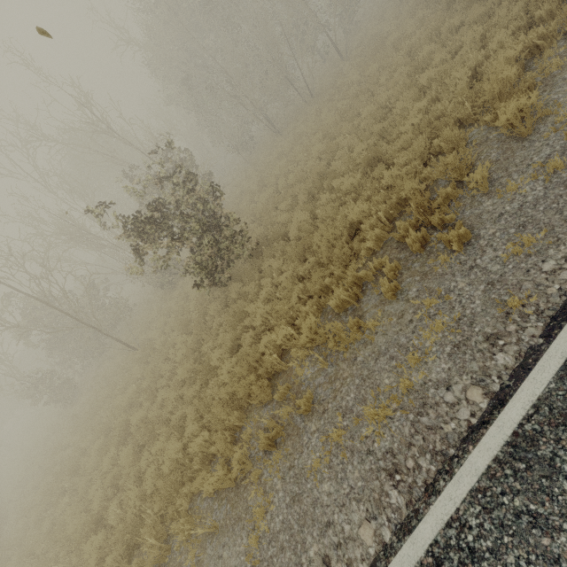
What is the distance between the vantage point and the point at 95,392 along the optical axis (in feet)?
50.0

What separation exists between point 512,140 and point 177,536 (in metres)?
9.54

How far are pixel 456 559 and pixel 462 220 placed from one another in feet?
13.7

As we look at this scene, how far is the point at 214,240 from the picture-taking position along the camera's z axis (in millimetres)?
9867

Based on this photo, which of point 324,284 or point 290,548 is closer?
point 290,548

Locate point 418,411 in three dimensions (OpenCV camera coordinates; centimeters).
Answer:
(171, 162, 359)

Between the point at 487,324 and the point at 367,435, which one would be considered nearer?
the point at 487,324

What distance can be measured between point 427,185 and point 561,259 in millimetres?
3237

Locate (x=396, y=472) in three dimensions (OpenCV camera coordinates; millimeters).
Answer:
(1334, 2234, 3348)

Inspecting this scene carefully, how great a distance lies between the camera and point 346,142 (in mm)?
10516

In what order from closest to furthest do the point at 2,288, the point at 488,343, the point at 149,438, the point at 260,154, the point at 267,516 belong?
the point at 488,343
the point at 267,516
the point at 149,438
the point at 260,154
the point at 2,288

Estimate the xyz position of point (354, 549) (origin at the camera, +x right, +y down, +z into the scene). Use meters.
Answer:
(0.81, 3.01, 3.21)

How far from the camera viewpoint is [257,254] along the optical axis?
11055 mm

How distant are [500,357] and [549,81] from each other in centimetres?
553

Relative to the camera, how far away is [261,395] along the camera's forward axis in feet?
17.9

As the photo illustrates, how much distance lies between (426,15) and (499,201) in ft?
43.7

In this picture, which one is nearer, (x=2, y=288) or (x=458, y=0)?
(x=458, y=0)

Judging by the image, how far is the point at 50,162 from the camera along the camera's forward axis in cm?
1838

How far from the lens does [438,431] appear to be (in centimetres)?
329

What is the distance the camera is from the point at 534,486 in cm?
241

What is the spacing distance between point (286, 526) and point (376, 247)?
498 centimetres

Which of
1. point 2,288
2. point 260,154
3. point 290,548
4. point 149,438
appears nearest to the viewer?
point 290,548

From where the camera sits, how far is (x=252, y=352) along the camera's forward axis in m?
6.85
